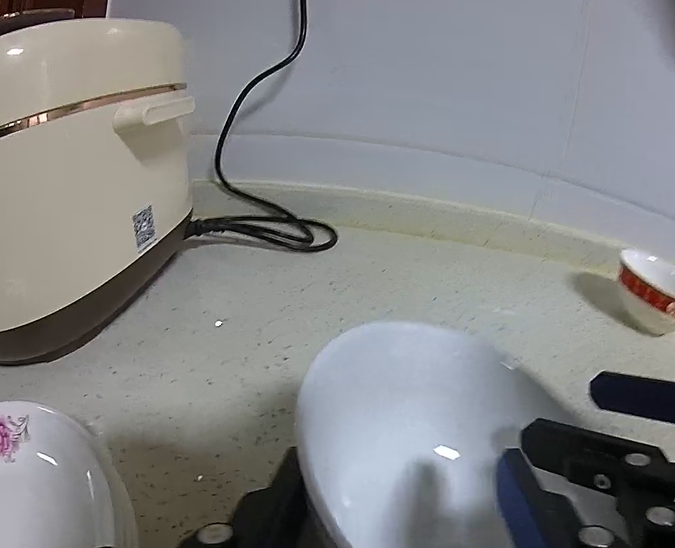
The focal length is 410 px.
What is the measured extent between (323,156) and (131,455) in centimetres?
34.6

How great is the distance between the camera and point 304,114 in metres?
0.411

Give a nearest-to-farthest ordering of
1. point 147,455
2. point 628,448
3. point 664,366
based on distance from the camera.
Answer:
point 628,448, point 147,455, point 664,366

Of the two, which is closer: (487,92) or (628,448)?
(628,448)

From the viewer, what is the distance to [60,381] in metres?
0.215

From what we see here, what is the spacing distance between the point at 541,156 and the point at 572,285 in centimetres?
14.8

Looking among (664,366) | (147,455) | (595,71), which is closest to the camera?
(147,455)

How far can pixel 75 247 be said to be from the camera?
0.210 m

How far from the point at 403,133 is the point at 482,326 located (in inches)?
8.80

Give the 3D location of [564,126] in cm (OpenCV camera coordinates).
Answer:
(23.5, -17.2, 37.2)

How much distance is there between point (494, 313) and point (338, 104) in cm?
26.3

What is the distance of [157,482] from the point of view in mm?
162

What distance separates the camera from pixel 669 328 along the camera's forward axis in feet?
0.931

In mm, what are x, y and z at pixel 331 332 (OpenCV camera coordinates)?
(-4, 40, 279)

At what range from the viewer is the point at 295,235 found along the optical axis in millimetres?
416

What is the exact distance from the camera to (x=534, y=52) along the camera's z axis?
0.343 metres

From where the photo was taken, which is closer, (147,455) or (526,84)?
(147,455)

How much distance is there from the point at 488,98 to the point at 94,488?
444mm

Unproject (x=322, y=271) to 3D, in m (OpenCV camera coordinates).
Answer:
(-0.013, -0.002, 0.355)

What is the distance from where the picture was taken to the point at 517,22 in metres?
0.331

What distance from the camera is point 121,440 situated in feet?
0.595

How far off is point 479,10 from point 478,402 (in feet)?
1.256
